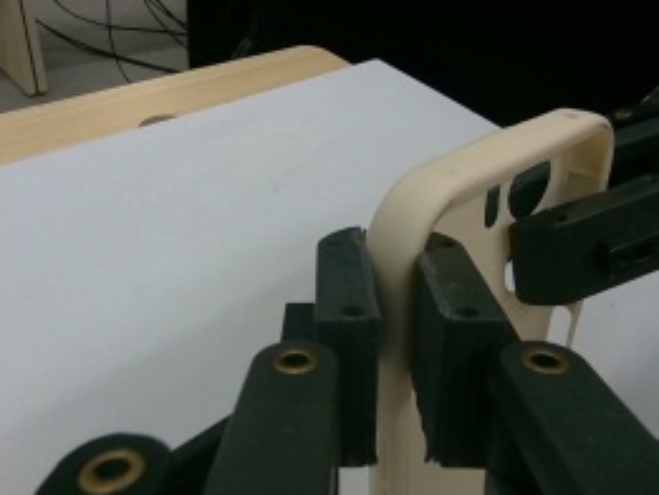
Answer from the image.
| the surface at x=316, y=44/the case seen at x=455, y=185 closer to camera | The case seen at x=455, y=185 |
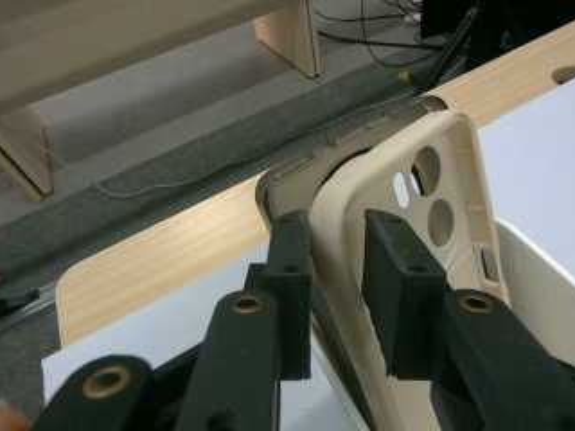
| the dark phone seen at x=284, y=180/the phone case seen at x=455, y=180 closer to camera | The dark phone |
